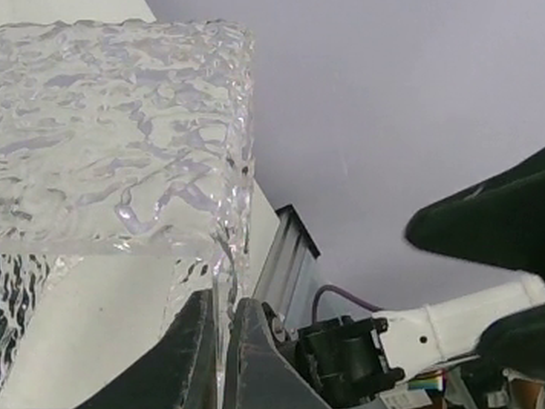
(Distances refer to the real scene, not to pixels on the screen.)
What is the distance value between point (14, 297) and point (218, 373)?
120mm

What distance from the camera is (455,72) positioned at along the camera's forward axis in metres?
0.728

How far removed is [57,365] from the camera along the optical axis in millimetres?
403

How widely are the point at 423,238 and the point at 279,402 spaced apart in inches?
5.39

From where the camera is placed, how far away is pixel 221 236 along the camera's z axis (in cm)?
11.0

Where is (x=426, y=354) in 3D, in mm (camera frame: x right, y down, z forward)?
(137, 135, 538)

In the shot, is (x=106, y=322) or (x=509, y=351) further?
(x=106, y=322)

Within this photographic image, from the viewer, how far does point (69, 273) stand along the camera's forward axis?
1.467 feet

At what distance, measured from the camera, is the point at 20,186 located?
11.7cm

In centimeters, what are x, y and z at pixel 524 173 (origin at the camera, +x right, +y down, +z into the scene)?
(8.5, -1.0, 20.7)

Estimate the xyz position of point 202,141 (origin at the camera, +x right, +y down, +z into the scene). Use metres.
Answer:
(-0.015, -0.013, 0.129)

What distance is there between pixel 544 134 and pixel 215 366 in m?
0.740

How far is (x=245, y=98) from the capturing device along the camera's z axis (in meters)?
0.153

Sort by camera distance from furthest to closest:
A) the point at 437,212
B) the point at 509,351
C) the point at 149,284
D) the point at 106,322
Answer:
1. the point at 149,284
2. the point at 106,322
3. the point at 437,212
4. the point at 509,351

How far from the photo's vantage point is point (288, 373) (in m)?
0.093

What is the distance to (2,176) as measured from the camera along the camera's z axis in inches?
4.70

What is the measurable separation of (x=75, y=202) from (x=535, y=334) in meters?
0.126

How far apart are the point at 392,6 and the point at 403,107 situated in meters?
0.122

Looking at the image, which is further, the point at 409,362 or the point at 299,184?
the point at 299,184

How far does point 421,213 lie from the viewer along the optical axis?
202 mm

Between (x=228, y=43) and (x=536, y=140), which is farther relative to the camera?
(x=536, y=140)

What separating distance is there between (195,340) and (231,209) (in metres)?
0.027

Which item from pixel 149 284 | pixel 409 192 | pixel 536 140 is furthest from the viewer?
pixel 409 192
